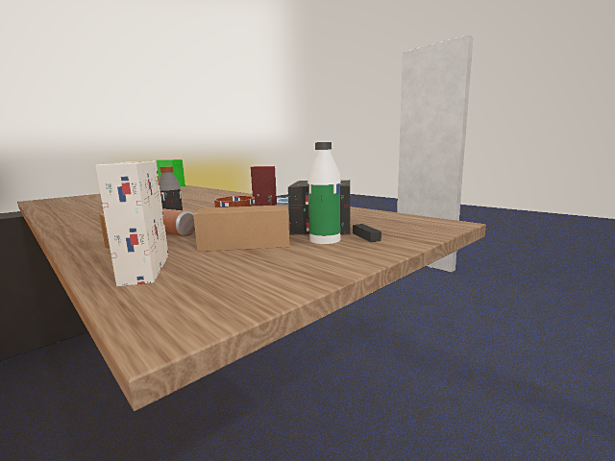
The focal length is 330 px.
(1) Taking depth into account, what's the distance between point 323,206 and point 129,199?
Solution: Around 30.9 centimetres.
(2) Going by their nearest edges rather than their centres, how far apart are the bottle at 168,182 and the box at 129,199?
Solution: Around 29.7 centimetres.
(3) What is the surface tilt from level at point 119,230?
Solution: Around 90°.
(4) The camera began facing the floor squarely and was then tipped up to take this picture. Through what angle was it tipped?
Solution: Around 76°.
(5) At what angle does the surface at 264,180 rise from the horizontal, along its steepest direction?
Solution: Around 90°.
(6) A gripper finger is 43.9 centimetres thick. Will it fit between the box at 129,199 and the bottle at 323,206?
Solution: No.
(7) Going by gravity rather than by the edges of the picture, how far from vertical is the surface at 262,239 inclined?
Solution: Around 0°.
